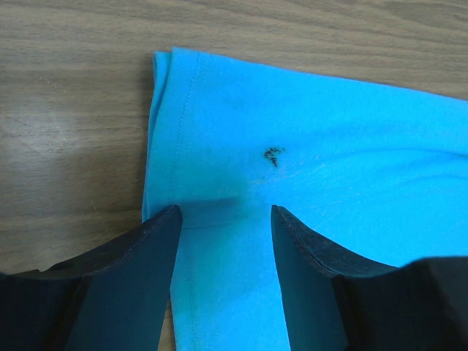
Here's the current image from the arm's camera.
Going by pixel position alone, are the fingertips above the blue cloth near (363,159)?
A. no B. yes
A.
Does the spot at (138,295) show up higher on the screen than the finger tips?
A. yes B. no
B.
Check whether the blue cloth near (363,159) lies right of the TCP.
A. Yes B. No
A.
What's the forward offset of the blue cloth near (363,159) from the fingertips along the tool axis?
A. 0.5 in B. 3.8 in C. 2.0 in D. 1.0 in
C.
